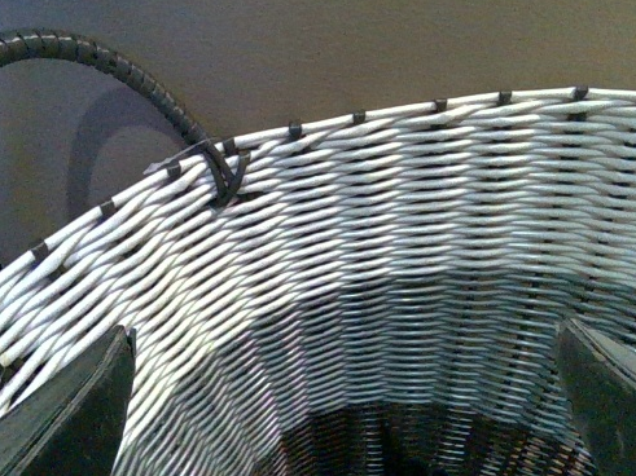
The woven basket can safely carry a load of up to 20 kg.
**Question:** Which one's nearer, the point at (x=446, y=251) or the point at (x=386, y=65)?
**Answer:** The point at (x=386, y=65)

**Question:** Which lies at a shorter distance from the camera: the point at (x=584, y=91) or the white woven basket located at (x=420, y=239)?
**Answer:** The point at (x=584, y=91)

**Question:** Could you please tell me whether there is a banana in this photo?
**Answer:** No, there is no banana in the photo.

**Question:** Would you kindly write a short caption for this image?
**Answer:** A close view into a white woven basket with a dark curved handle.

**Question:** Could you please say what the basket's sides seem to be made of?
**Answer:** They seem to be made of woven wicker-like strands, possibly plastic.

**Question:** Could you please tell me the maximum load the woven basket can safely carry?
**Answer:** The woven basket can safely carry up to 20 kg.

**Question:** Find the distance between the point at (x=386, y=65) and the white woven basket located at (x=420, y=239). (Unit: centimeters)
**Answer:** About 10.8 centimeters

